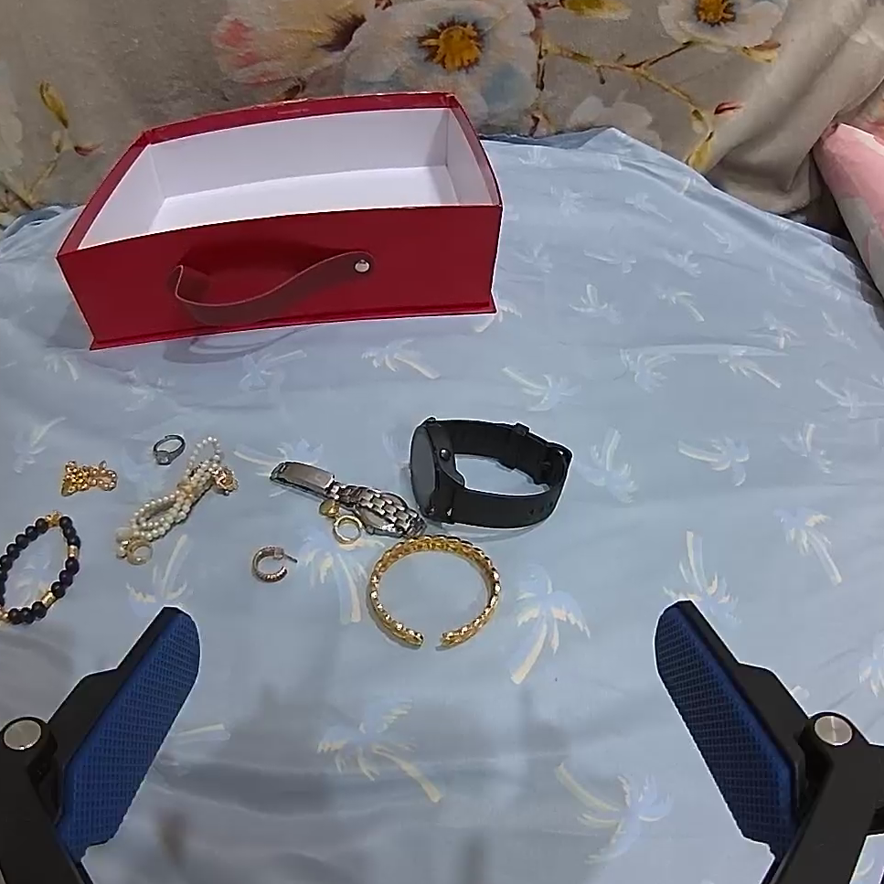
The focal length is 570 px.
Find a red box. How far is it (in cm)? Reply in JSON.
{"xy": [275, 186], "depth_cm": 53.7}
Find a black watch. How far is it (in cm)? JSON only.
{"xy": [442, 495], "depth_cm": 26.8}
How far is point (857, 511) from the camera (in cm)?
28.8
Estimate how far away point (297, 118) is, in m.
0.490
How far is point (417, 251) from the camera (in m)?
0.373
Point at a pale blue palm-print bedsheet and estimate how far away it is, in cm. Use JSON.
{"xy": [361, 830], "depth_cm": 17.9}
